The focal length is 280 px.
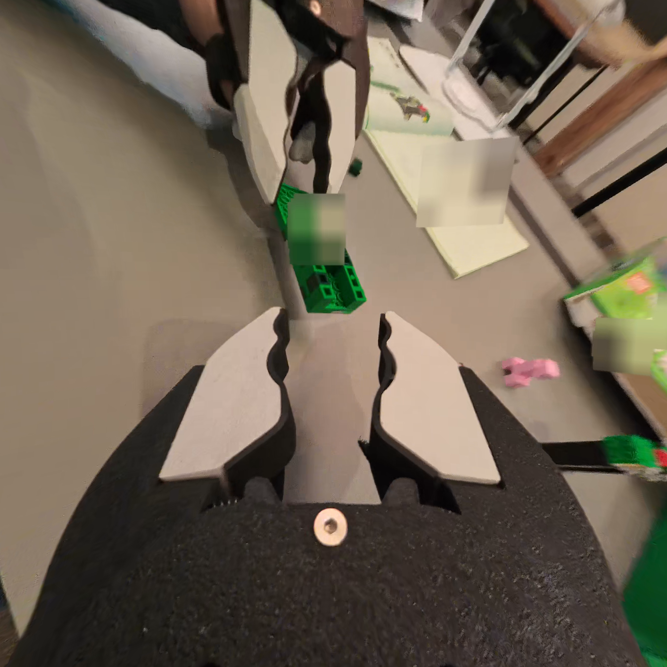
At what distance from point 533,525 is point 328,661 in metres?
0.043

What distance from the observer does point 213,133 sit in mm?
221

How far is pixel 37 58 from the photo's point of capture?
0.595ft

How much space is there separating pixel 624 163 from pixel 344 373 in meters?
3.990

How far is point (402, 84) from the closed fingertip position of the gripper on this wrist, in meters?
0.433

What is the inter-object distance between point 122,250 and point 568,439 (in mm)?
395

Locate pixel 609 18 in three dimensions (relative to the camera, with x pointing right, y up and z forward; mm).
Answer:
(306, 349, 310)

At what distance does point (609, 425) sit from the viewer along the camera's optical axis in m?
0.310

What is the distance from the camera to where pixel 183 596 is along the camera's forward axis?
41 millimetres

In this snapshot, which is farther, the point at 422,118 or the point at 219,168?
the point at 422,118

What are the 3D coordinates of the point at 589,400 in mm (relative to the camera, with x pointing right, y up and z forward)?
(287, -75, 313)

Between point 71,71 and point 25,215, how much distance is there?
0.402 feet

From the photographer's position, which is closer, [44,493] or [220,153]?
[44,493]

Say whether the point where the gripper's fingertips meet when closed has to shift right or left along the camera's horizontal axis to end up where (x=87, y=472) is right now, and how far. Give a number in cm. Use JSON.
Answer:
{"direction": "left", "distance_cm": 10.6}

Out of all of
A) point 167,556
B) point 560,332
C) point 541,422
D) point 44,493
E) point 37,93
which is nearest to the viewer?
point 167,556

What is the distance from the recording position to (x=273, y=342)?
102 millimetres

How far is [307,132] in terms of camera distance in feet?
0.658

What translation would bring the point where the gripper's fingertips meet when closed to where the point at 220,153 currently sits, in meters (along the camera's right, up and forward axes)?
(-0.088, 0.131, 0.074)

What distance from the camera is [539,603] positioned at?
41 millimetres

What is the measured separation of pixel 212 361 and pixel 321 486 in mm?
107

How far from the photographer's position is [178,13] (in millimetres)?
178

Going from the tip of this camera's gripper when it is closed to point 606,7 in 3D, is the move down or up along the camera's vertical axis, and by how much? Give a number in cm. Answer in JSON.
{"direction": "up", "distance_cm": 34.8}

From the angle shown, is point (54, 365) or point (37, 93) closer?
point (54, 365)

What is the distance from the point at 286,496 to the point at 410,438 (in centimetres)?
11.1

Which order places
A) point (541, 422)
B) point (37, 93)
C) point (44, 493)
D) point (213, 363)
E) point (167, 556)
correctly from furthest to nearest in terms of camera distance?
point (541, 422), point (37, 93), point (44, 493), point (213, 363), point (167, 556)

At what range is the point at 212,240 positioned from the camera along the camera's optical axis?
0.187 m

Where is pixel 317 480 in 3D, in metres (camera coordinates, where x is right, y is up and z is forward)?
(-0.009, -0.084, 0.160)
